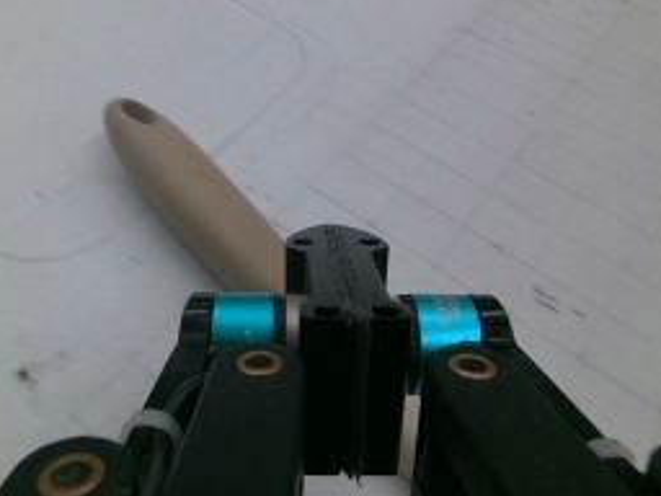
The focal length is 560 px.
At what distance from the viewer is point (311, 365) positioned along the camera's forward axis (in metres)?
0.072

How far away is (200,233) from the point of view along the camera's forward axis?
15.2 centimetres

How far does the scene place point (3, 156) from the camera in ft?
0.560

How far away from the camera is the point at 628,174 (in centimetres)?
21.0

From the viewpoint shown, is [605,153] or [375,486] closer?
[375,486]

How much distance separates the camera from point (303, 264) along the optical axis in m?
0.087

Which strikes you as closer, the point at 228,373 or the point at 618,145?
the point at 228,373

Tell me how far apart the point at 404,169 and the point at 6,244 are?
0.127 m

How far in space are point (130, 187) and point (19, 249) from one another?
3.8 cm

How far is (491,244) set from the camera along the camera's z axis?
7.13 inches

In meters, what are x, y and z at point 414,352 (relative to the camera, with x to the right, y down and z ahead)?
(0.011, 0.014, 0.076)

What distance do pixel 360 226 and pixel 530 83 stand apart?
0.107 metres

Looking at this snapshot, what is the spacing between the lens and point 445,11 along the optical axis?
0.830ft

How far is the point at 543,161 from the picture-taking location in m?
0.206

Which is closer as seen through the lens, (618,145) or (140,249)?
(140,249)

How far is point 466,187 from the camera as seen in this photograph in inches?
7.61

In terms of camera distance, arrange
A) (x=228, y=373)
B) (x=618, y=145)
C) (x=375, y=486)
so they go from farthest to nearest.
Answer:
(x=618, y=145), (x=375, y=486), (x=228, y=373)

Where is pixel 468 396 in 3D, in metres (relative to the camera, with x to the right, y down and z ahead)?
(0.015, 0.016, 0.063)

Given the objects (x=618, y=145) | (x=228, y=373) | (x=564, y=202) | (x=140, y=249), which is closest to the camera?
(x=228, y=373)

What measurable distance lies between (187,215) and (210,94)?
0.066 meters

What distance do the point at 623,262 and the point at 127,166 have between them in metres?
0.157

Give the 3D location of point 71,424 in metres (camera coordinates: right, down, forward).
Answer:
(-0.062, 0.043, 0.129)

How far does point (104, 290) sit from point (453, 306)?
4.22 inches
